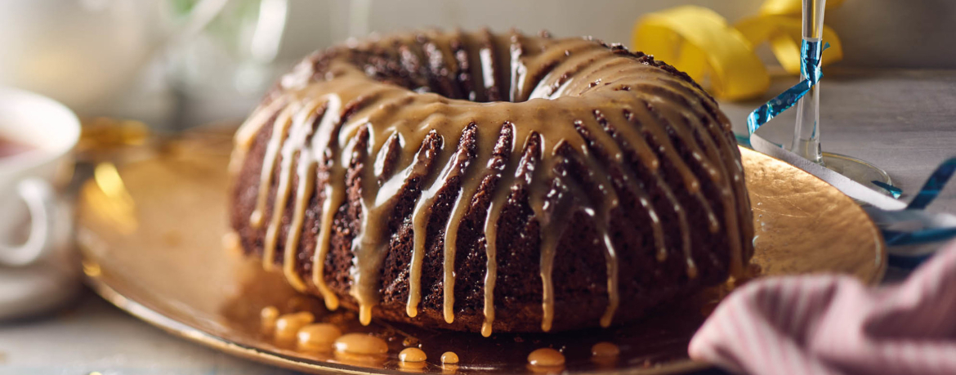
In the real world, the longest dimension of the bundt cake at column 490, row 183 is about 24 cm.
The camera depth at the bundt cake at column 490, row 183 is 57 cm.
